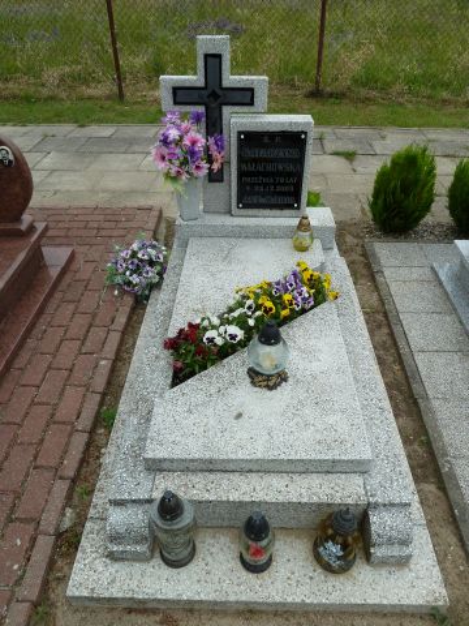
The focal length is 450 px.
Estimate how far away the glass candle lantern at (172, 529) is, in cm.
133.2
